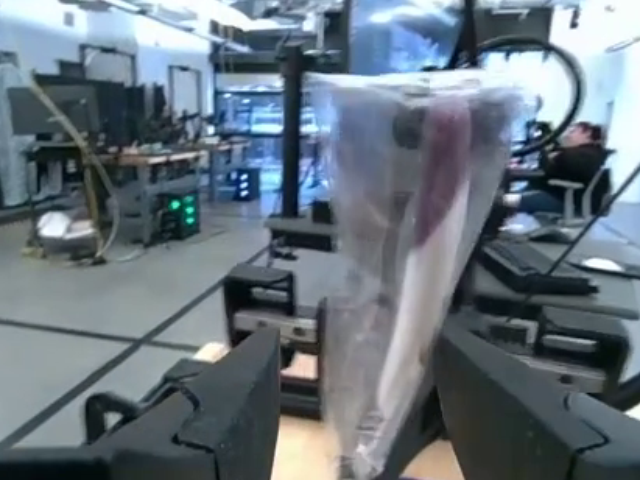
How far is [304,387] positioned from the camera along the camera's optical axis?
2.271 ft

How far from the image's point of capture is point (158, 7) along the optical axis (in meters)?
5.61

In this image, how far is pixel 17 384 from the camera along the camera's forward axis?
225.1 cm

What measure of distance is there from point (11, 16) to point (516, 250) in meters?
6.18

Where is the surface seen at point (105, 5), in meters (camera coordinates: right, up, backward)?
(-2.366, 2.576, -5.526)

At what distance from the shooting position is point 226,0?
5731 millimetres

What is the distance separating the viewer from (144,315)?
3.10m

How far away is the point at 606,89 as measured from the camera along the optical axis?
18.512ft

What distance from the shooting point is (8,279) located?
3607mm

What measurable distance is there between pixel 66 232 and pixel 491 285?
4187mm

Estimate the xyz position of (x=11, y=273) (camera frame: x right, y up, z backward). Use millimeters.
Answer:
(-2354, -256, -3765)

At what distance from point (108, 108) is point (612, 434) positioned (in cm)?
515.2

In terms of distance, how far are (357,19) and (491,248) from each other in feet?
1.86

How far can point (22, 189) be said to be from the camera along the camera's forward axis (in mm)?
5247

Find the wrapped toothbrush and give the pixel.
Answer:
[407,236]

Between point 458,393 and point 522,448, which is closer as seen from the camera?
point 522,448

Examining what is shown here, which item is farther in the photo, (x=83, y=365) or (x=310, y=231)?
(x=83, y=365)

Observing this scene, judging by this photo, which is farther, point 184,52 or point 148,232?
point 184,52
